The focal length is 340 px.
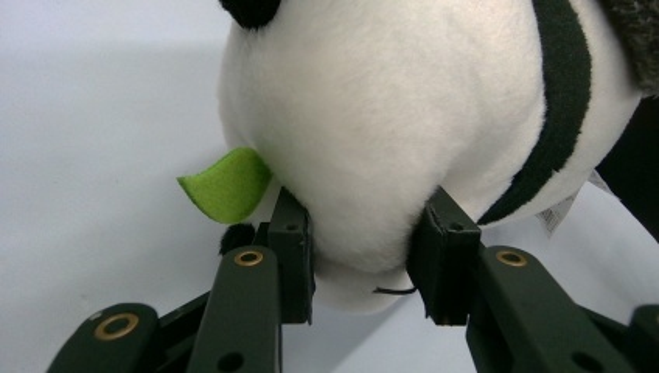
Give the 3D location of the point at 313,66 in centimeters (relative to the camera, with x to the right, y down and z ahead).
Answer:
(-0.4, -3.2, 9.0)

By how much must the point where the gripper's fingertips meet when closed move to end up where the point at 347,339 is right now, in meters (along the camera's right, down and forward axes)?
(-0.002, 0.066, 0.046)

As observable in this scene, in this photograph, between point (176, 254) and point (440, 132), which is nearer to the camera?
point (440, 132)

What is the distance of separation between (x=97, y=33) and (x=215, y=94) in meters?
0.07

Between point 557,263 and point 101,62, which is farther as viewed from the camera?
point 557,263

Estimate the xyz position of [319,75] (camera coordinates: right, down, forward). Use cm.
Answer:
(-0.2, -3.0, 9.0)

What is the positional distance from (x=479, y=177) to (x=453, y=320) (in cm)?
4.2

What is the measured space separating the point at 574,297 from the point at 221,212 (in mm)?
306

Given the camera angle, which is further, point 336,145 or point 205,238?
point 205,238

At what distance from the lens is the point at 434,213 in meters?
0.08

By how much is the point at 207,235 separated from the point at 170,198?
2.4 centimetres

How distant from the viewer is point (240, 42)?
87mm

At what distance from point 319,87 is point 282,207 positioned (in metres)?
0.03

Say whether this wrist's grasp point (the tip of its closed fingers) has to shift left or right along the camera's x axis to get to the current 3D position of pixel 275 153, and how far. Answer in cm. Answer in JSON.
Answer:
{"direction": "left", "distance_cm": 2.4}

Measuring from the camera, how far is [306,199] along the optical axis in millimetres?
88

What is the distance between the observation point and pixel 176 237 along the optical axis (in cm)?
14.4

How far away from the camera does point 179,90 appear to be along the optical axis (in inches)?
7.30

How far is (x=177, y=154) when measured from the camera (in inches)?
6.50

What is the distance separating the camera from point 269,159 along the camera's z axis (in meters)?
0.09

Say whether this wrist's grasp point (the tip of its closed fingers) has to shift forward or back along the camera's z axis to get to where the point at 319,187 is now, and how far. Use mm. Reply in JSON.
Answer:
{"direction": "back", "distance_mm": 28}

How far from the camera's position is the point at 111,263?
5.01 inches

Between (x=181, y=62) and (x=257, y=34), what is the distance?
0.14m

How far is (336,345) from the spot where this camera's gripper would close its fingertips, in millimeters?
79

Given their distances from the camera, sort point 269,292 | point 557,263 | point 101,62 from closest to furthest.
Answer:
point 269,292 → point 101,62 → point 557,263

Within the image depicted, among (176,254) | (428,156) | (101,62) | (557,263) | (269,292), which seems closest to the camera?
(269,292)

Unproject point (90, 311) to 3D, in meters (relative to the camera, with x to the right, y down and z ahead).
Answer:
(-0.083, 0.044, 0.117)

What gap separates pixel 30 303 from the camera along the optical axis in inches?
4.34
